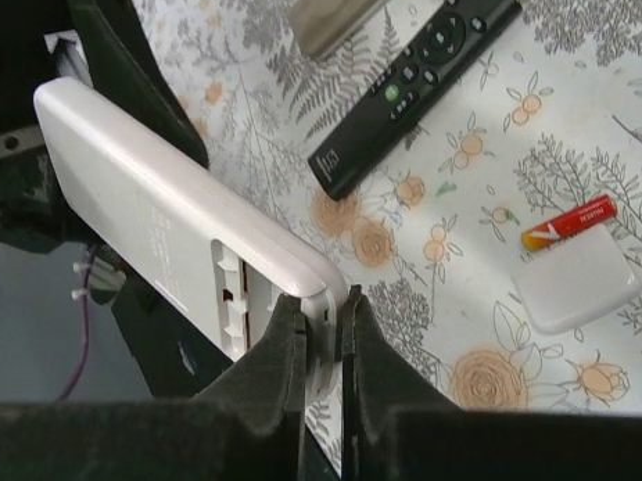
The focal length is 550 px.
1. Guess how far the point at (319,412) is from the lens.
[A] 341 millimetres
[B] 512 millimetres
A
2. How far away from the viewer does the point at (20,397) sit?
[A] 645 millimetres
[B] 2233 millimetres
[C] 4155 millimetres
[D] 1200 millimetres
A
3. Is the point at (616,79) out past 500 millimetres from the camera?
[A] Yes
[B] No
B
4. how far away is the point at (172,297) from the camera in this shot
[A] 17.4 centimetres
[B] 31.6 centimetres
A
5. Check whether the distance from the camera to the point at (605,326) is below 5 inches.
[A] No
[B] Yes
A
